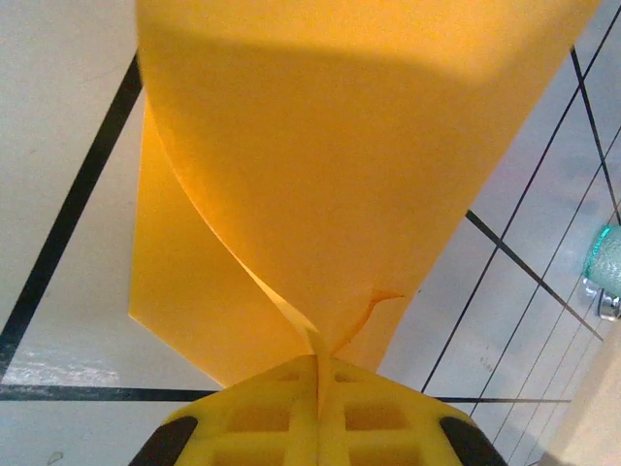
Could you work out how far sideways the hand needs to shift to line up with the teal cup @ (606, 272) in mm?
About 255 millimetres right, I think.
Which way should you move, and how far in each direction, so you point directly at the paper @ (340, 146) in mm?
Jog 8 millimetres right and 45 millimetres up.
how much further does the gripper need to advance to be level with the paper @ (340, 146)
(in mm)
Something like 46 millimetres.
